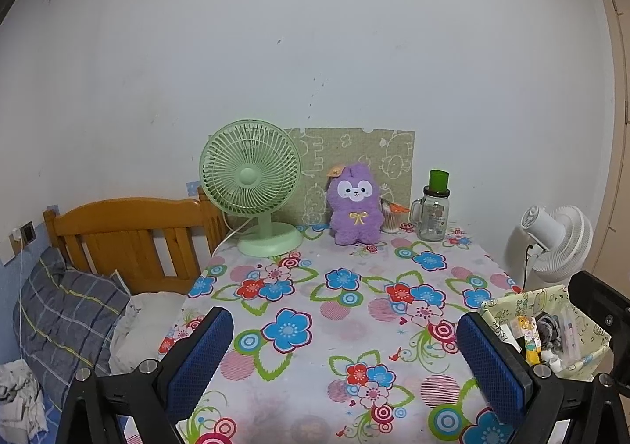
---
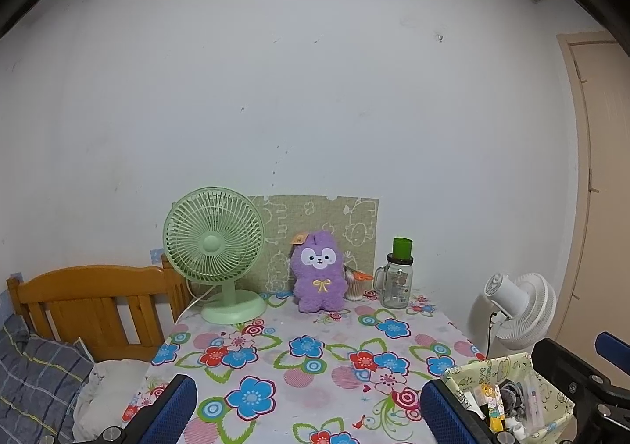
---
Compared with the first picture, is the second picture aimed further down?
no
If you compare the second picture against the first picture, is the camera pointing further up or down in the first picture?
down
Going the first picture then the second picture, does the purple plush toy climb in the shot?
no
